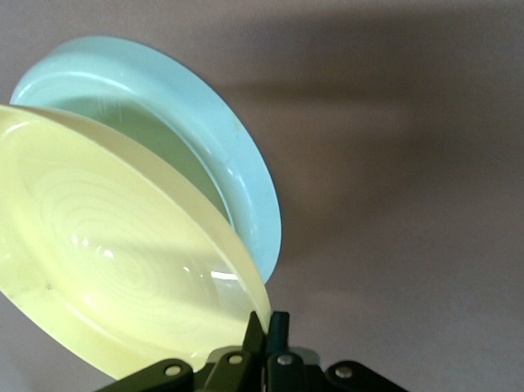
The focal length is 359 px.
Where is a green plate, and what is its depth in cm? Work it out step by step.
Location: (220, 157)
Endpoints: (52, 52), (279, 212)
Size in the image = √((279 - 52)² + (212 - 52)²) = 278 px
True size ≈ 13.8 cm
Distance = focal length · true size / size in the image = 359 · 13.8 / 278 = 17.8 cm
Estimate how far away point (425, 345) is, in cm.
19.5
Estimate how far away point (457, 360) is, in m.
0.193
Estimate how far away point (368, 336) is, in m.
0.206
